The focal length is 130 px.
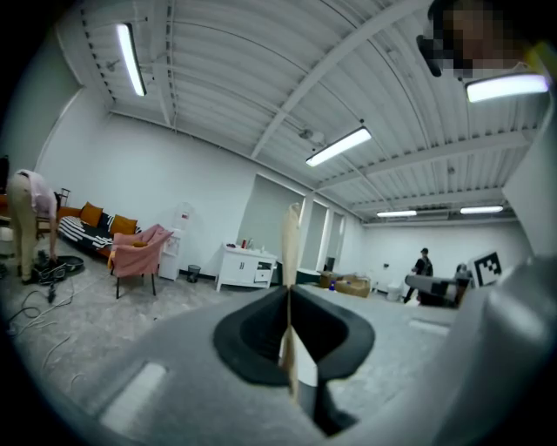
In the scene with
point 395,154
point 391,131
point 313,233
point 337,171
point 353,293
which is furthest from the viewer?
point 313,233

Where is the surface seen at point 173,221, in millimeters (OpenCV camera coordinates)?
(-1764, 5, 1783)

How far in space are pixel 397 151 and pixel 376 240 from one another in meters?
3.571

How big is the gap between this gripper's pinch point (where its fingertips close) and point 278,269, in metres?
2.659

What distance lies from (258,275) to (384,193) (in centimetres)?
349.1

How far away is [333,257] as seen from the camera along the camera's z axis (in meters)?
3.993

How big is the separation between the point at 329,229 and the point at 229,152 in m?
3.343

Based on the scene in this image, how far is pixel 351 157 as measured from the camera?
2068mm

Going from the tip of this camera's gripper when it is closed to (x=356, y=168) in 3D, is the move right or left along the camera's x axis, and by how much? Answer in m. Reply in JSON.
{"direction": "right", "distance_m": 1.288}

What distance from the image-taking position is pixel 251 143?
233.8cm

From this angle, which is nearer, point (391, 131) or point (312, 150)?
point (391, 131)

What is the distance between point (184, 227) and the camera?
6.094 ft

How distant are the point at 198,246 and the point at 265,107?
245.8 centimetres

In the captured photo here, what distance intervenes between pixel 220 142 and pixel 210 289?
265.9 centimetres

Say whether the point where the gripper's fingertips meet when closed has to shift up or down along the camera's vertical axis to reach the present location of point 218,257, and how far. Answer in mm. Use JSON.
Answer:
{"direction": "down", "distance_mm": 616}

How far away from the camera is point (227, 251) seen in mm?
1985

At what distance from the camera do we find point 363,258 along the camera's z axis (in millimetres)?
4403

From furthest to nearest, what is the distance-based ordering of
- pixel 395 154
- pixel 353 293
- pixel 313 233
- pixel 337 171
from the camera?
pixel 313 233 → pixel 337 171 → pixel 353 293 → pixel 395 154

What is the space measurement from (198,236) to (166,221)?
2.053 feet

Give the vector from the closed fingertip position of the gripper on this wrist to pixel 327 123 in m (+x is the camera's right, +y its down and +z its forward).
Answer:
(0.624, -1.423, 1.422)

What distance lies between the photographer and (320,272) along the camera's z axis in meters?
3.144

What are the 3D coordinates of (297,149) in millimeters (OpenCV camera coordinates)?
(278, -1344, 2266)

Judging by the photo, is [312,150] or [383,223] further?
[383,223]

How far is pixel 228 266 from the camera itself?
6.461 feet

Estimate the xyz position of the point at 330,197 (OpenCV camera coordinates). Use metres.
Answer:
(1.366, -0.688, 3.592)

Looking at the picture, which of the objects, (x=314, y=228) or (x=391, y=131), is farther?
(x=314, y=228)

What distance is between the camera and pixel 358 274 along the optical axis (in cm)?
274.2
